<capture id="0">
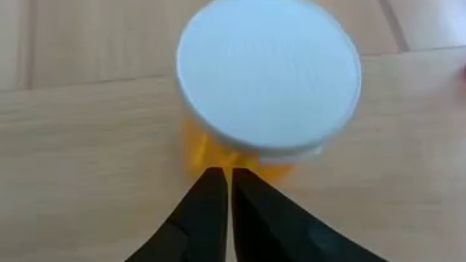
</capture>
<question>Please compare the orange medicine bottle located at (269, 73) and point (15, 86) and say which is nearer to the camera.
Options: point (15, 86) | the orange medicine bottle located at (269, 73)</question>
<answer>the orange medicine bottle located at (269, 73)</answer>
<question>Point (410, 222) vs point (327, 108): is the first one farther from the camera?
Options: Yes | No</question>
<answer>Yes</answer>
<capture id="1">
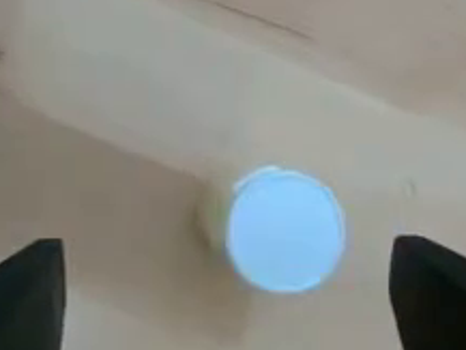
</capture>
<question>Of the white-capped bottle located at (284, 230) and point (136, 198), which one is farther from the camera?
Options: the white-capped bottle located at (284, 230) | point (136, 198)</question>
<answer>point (136, 198)</answer>
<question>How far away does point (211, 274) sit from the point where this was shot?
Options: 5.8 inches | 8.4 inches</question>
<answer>8.4 inches</answer>
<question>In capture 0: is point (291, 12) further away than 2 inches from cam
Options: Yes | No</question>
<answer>Yes</answer>
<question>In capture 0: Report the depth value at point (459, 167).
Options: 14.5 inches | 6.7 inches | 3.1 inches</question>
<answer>6.7 inches</answer>
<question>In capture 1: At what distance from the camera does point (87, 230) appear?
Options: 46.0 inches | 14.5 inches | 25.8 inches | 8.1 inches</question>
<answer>8.1 inches</answer>
